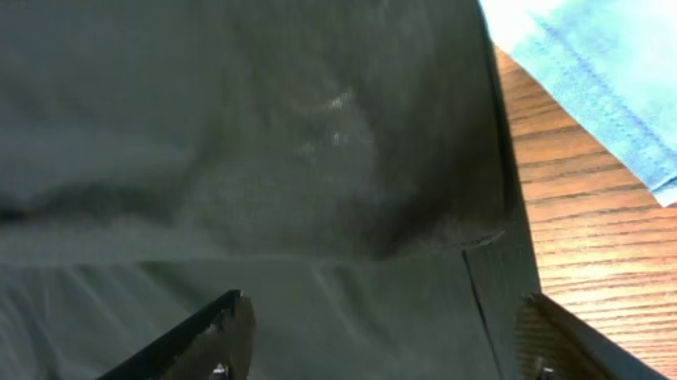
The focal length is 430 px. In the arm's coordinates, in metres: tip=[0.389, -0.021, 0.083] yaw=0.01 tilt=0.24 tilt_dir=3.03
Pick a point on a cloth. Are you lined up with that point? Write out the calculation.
Cloth: at (644, 15)
Where the gripper would land: (437, 160)
Gap right in the image ≈ 0.065 m
Gap up in the image ≈ 0.059 m
Image right, in the arm's axes = (cos(yaw), sin(yaw)) = (cos(0.01), sin(0.01)) = (1.000, 0.010)
Image up, in the arm's axes = (-sin(yaw), cos(yaw)) = (-0.010, 1.000)
Move = gap right × image right + gap up × image up = 0.065 × (1.000, 0.010) + 0.059 × (-0.010, 1.000) = (0.064, 0.060) m
Target = tip + move = (0.389, -0.021) + (0.064, 0.060) = (0.453, 0.039) m
Length of the move = √(0.064² + 0.060²) = 0.088 m
Lined up (within 0.02 m)? 0.088 ≥ 0.02, so no
